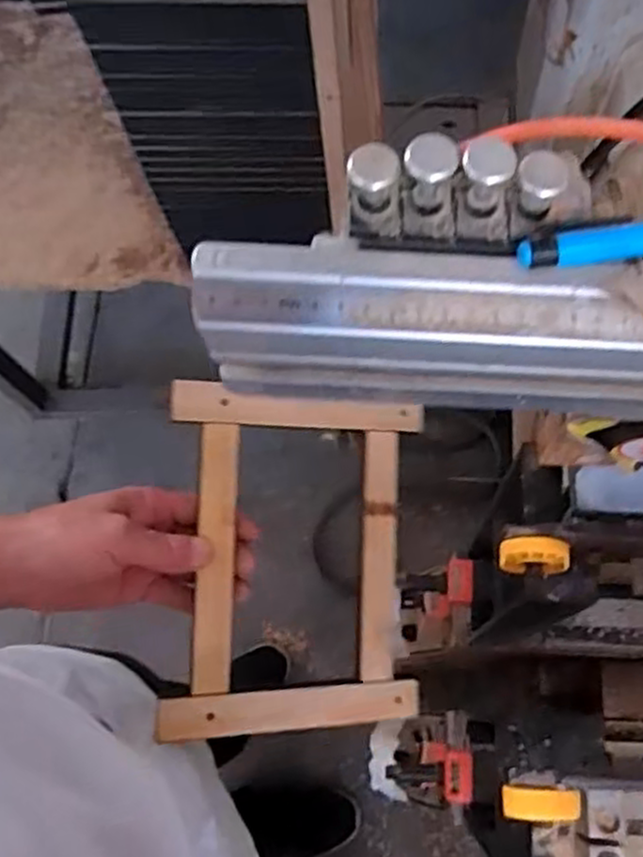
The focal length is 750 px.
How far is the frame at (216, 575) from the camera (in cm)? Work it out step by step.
Opposite edges: (289, 398), (289, 731)
Real size ≈ 23.7 cm
Size in pixels = 731 - 398 = 333 px
Depth = focal length * real size / size in pixels = 750 * 23.7 / 333 = 53.4 cm
